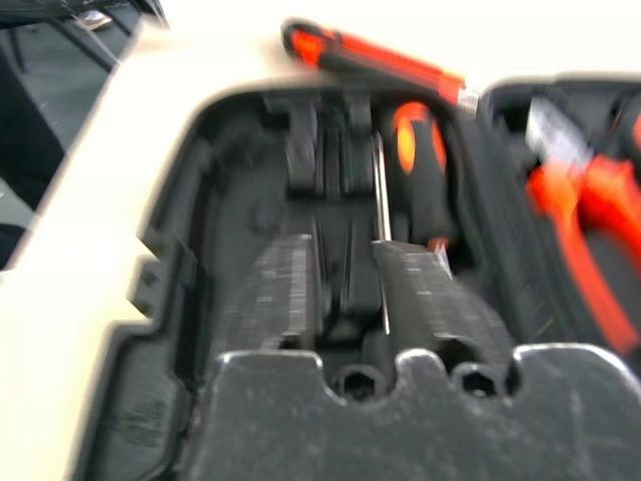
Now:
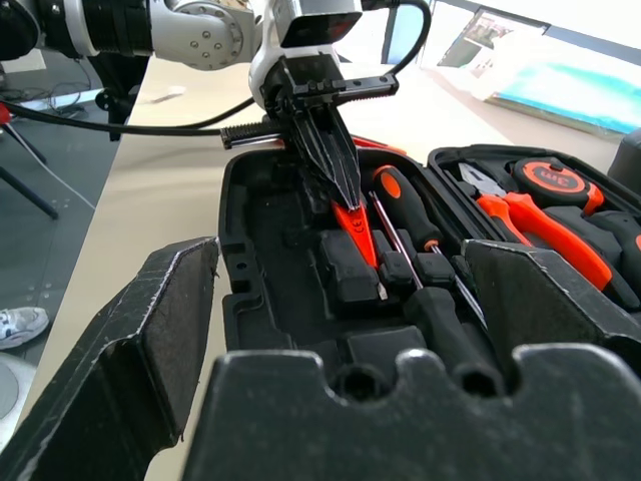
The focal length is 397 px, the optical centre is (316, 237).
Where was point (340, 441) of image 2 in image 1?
on the gripper
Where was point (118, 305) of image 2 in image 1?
on the gripper
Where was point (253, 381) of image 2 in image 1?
on the gripper
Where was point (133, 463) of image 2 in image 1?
on the gripper
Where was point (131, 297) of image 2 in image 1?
on the gripper
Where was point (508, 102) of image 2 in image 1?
out of view
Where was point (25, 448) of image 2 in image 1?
on the gripper
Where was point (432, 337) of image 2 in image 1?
hidden
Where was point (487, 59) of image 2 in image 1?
out of view
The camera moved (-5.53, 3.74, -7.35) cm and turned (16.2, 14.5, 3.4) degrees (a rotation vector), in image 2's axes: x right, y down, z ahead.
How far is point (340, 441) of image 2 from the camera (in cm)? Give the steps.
Match in image 1: it moves with the camera, so can't triangulate
Depth by eye: about 4.0 cm
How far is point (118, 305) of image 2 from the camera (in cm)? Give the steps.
Match in image 1: it moves with the camera, so can't triangulate
Depth by eye: about 6.4 cm
